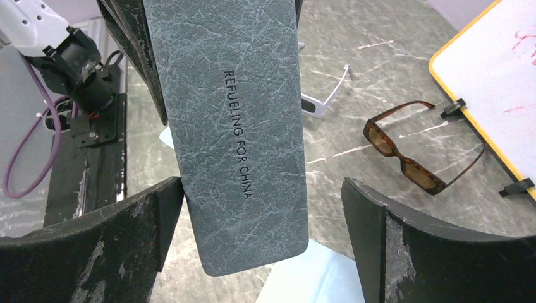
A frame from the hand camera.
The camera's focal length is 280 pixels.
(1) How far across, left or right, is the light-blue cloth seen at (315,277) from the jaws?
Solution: 6.1 cm right
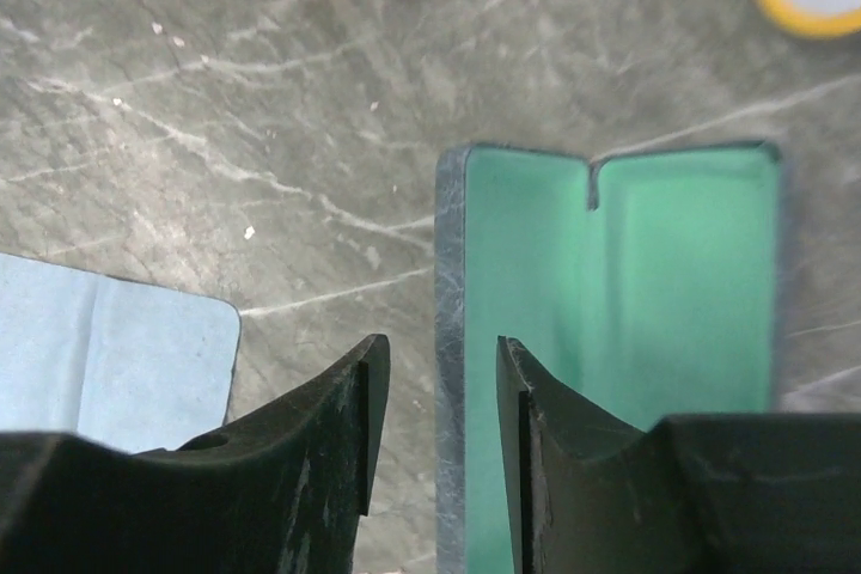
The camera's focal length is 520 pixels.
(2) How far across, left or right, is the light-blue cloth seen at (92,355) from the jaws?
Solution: 16.0 cm left
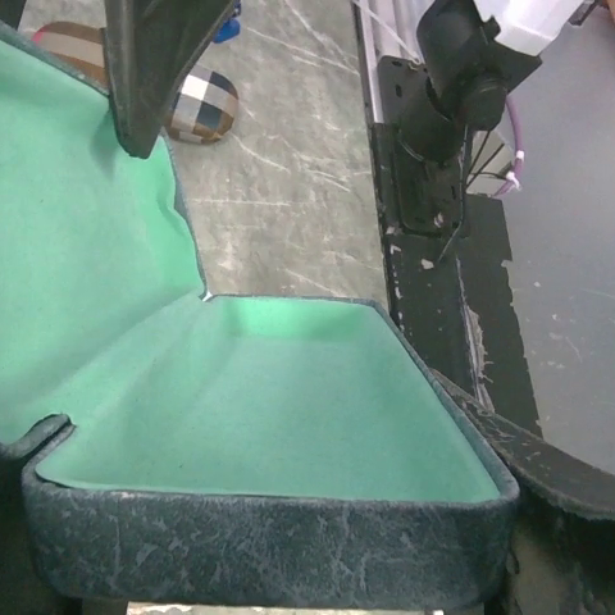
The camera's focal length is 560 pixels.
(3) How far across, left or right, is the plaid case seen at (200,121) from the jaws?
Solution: 8.5 cm left
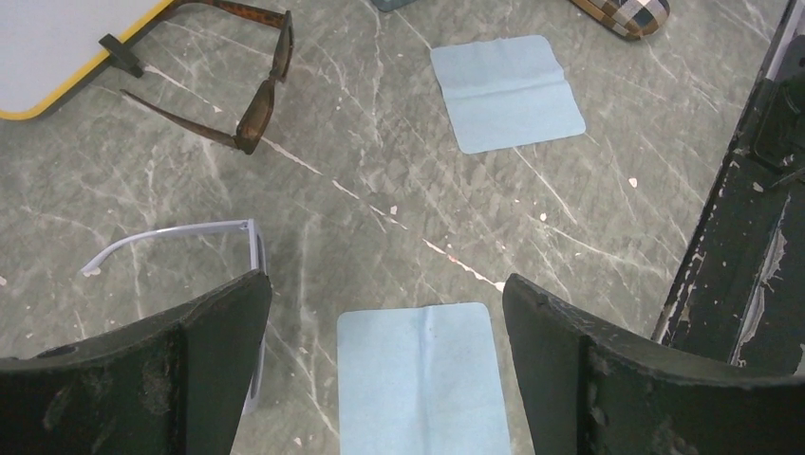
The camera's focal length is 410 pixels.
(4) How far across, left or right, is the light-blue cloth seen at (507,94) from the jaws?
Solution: 11.5 cm right
